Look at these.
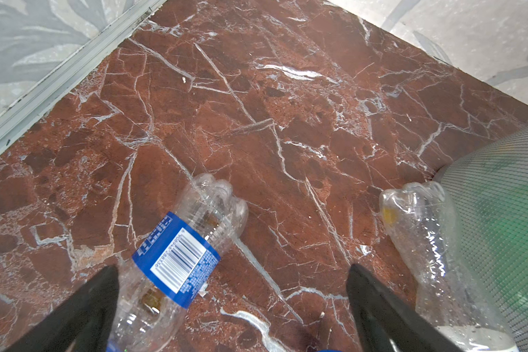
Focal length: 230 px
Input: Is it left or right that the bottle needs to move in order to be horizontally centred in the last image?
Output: right
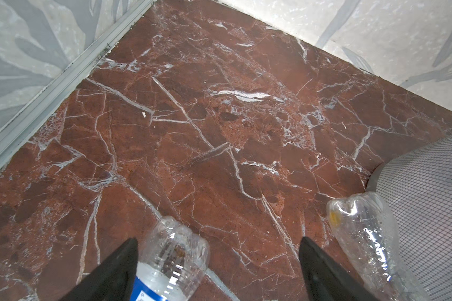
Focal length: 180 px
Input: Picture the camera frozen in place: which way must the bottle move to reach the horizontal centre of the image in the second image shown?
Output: left
